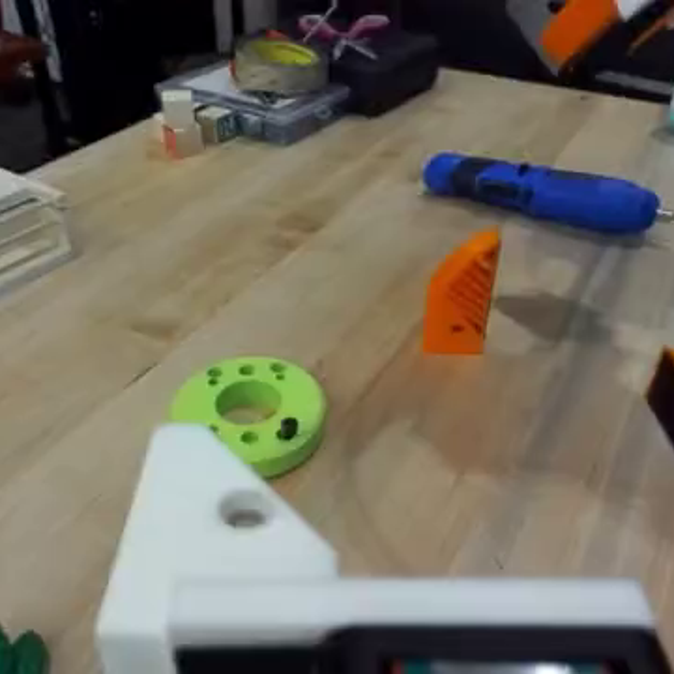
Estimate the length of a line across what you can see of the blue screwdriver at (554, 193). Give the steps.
Physical size ≈ 4.1 cm
Endpoints: (550, 218), (558, 170)
Size in pixels = √((558 − 550)² + (218 − 170)²) = 49 px
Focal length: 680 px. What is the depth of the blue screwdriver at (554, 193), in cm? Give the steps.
Depth = focal length × physical size / size in pixels = 680 × 4.1 / 49 = 56.9 cm
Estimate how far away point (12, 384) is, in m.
0.43
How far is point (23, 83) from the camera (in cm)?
342.9
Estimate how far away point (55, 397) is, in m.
0.42
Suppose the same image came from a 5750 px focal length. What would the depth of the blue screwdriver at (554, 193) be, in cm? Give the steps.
Depth = focal length × physical size / size in pixels = 5750 × 4.1 / 49 = 481.1 cm
